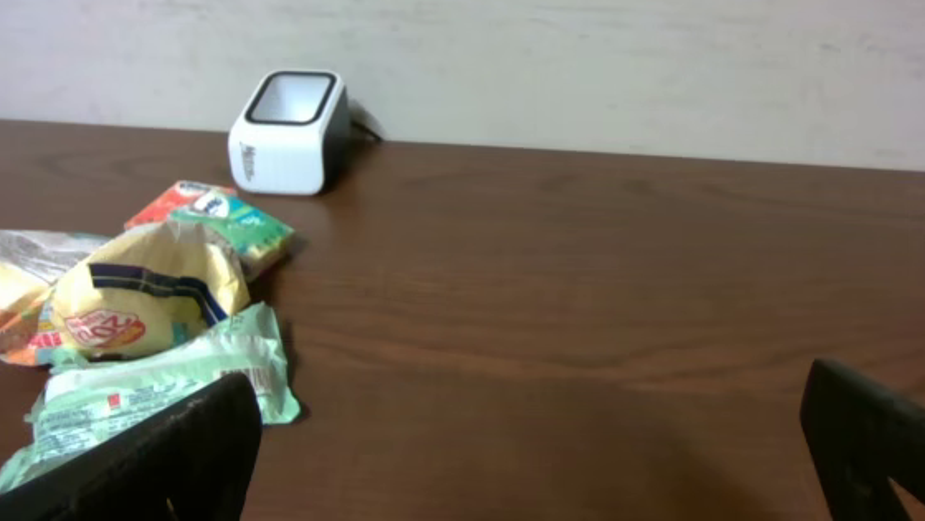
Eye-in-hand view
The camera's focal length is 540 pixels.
Operator: Is the packet @ (x=99, y=397) beyond where the jaws end up after a 30 cm advance along their pointing direction? Return a boolean.
Robot: false
Operator: Is the packet @ (x=99, y=397) found on the right side of the jaws from the camera's view? Return a boolean.
Robot: false
